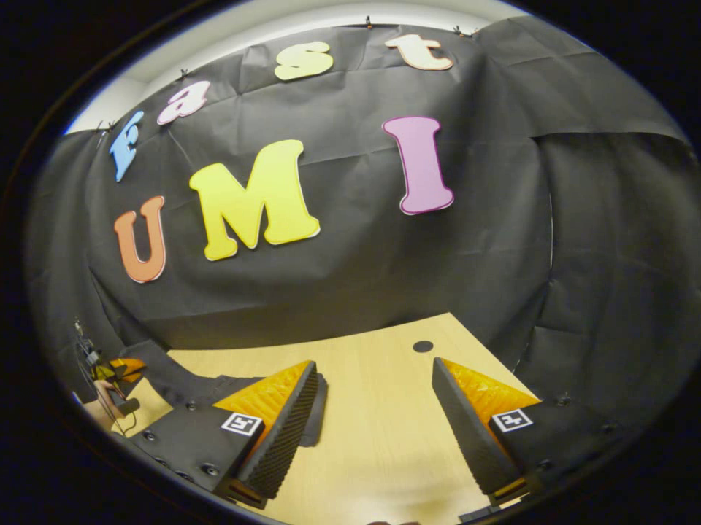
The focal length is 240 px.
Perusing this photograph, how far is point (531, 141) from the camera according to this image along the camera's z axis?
520 millimetres

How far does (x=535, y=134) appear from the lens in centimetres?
49.8

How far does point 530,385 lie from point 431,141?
3.868 ft

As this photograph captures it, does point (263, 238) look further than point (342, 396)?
Yes

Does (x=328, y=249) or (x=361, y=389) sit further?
(x=328, y=249)

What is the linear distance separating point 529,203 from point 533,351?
0.686 metres

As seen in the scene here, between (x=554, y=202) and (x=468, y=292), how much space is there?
495mm

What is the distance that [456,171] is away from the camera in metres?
0.566

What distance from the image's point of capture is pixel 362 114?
1.707ft

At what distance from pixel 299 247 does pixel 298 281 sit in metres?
0.105

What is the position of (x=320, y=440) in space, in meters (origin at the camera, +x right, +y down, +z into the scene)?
(-0.066, 0.362, 0.302)

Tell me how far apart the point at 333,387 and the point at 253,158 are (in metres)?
0.673

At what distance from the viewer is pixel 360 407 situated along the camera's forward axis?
1.250ft

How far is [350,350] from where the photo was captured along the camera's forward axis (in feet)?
2.014

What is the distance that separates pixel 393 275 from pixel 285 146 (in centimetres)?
49.9

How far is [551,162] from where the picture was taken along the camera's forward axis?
0.499m

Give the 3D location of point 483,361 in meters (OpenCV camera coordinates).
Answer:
(0.292, 0.251, 0.414)

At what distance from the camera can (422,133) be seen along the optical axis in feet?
1.724

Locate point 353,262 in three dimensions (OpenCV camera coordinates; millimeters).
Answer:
(7, -1, 610)

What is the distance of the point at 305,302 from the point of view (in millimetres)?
645
